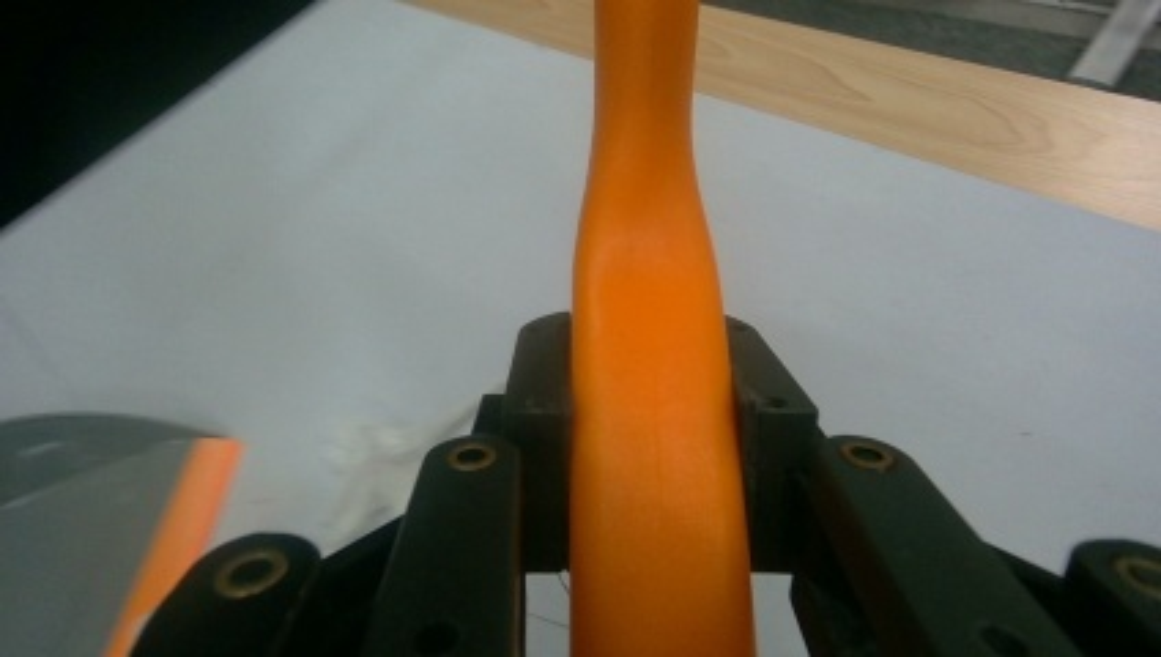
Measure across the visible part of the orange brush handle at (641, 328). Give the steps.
Actual size ~ 2.3 cm
Edge pixels: (574, 331), (724, 326)
Apparent size = sqrt((724 - 574)**2 + (331 - 326)**2) = 150 px
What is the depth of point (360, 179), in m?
0.311
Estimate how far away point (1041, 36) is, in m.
1.286
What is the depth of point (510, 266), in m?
0.262
